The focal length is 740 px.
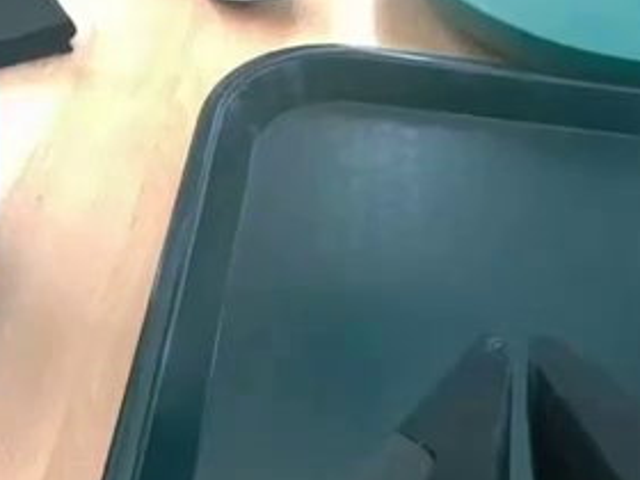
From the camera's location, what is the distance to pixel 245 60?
15.47 inches

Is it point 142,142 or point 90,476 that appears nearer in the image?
point 90,476

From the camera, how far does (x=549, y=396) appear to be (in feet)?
0.286

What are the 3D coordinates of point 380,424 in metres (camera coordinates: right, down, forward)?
(0.021, 0.061, 0.248)

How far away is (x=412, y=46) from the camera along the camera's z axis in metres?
0.414

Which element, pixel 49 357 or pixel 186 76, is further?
pixel 186 76

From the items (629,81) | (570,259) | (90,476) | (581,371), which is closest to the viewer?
(581,371)

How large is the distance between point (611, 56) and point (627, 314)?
0.143m

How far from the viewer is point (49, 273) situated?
29.3 cm

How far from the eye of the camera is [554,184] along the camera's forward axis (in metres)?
0.343

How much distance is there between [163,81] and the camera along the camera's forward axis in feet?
1.234

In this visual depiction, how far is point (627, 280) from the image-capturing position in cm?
30.3

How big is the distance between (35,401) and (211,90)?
0.491 ft

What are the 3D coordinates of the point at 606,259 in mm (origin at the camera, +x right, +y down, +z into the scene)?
(125, 8, 311)

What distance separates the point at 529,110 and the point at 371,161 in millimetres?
92

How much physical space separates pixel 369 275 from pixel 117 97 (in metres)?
0.152

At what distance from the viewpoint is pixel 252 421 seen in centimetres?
24.7
